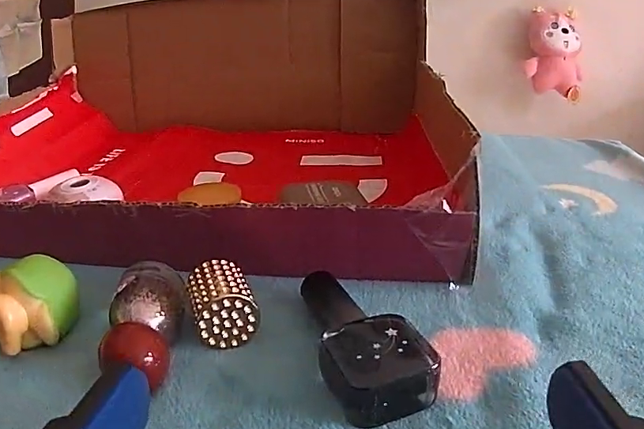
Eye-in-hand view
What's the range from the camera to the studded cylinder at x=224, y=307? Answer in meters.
~0.177 meters.

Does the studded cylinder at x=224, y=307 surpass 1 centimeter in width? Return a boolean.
True

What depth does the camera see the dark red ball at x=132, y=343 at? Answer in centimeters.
~15.2 centimeters.

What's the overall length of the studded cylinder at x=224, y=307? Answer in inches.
~1.4 inches.

